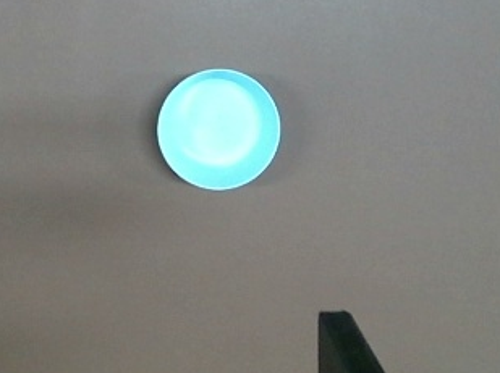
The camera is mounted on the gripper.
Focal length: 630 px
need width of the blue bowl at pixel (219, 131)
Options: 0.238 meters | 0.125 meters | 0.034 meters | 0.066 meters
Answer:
0.125 meters
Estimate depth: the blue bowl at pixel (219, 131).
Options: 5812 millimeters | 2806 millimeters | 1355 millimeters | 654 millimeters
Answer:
654 millimeters
